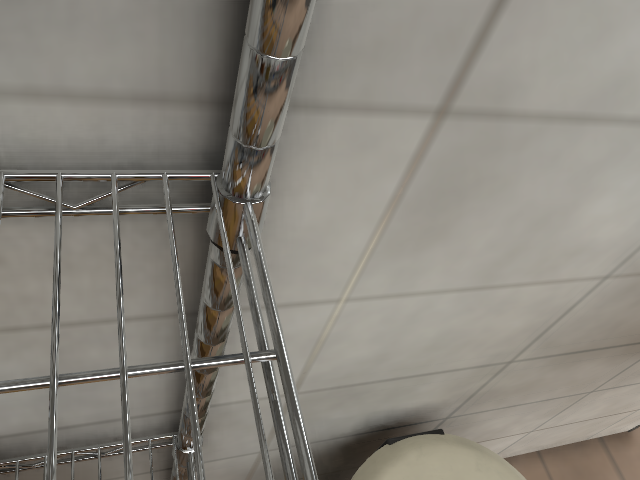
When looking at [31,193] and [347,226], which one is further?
[347,226]

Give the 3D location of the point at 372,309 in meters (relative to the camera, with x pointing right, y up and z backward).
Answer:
(0.048, -0.063, -0.503)

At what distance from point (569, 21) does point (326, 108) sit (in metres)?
0.136

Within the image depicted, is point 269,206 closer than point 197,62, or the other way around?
point 197,62

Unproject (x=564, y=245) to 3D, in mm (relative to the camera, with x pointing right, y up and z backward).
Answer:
(220, -5, -496)

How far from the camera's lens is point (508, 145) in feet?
1.185

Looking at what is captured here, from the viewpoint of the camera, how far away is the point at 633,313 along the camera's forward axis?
0.695 metres

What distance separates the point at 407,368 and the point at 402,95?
0.420 meters

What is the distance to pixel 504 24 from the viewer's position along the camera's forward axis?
0.281m

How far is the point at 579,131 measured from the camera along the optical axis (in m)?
0.368

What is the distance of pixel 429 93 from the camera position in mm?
306

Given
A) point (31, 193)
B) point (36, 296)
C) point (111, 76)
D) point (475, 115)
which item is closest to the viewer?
point (111, 76)

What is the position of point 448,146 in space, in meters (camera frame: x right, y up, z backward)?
(0.081, 0.059, -0.347)

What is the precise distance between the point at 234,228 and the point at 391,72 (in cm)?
11.8

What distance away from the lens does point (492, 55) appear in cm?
29.6

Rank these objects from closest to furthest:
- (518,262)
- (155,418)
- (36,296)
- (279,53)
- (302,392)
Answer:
(279,53)
(36,296)
(518,262)
(155,418)
(302,392)

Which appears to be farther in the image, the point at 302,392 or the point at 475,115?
the point at 302,392

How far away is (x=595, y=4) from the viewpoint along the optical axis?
28.6 centimetres

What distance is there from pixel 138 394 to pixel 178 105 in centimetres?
34.5

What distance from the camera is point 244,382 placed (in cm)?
56.2

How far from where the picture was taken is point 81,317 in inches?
15.60

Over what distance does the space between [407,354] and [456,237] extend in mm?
218

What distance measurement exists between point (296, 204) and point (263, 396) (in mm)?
321
